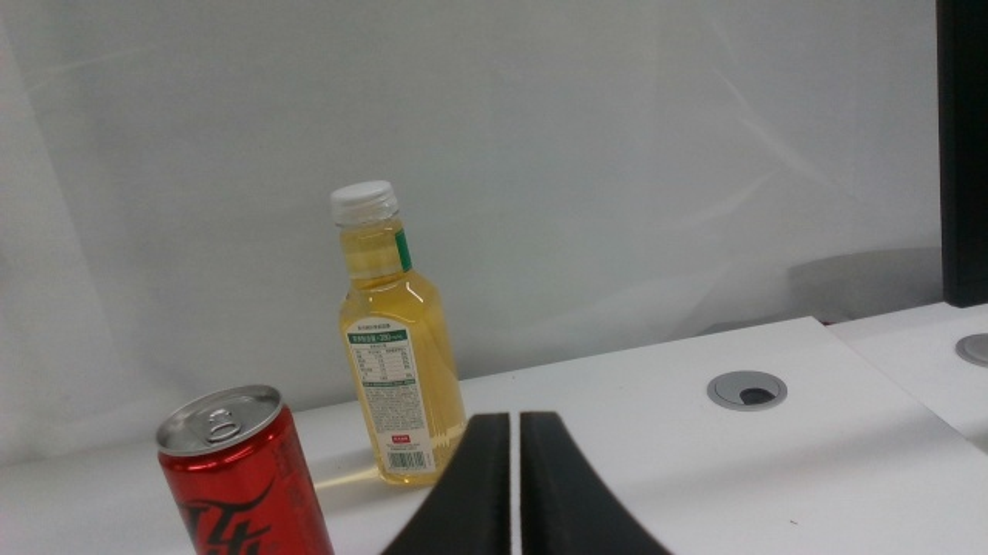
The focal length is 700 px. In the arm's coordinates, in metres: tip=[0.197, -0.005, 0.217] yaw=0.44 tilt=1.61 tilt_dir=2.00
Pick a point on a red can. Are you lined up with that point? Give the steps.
Red can: at (232, 460)
Going straight down, the gripper lands: below the image
Gap right in the image: about -0.134 m
Gap up in the image: about 0.165 m
Image right, in the arm's axes = (cos(yaw), sin(yaw)) = (cos(0.44), sin(0.44)) = (0.905, 0.426)
Image up, in the arm's axes = (-sin(yaw), cos(yaw)) = (-0.426, 0.905)
Move = gap right * image right + gap up * image up = -0.134 * (0.905, 0.426) + 0.165 * (-0.426, 0.905) = (-0.192, 0.092) m
New position = tip + move = (0.197, -0.005) + (-0.192, 0.092) = (0.005, 0.087) m
Distance to move = sqrt((-0.192)^2 + 0.092^2) = 0.213 m
Lined up (within 0.02 m)? 0.213 >= 0.02, so no
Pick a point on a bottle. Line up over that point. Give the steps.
Bottle: at (392, 321)
Going straight down, the gripper lands: below the image
Gap right in the image: about -0.080 m
Gap up in the image: about 0.300 m
Image right, in the arm's axes = (cos(yaw), sin(yaw)) = (cos(0.44), sin(0.44)) = (0.905, 0.426)
Image up, in the arm's axes = (-sin(yaw), cos(yaw)) = (-0.426, 0.905)
Move = gap right * image right + gap up * image up = -0.080 * (0.905, 0.426) + 0.300 * (-0.426, 0.905) = (-0.200, 0.237) m
New position = tip + move = (0.197, -0.005) + (-0.200, 0.237) = (-0.003, 0.232) m
Distance to move = sqrt((-0.200)^2 + 0.237^2) = 0.310 m
Lined up to begin with (within 0.02 m)? 0.310 >= 0.02, so no
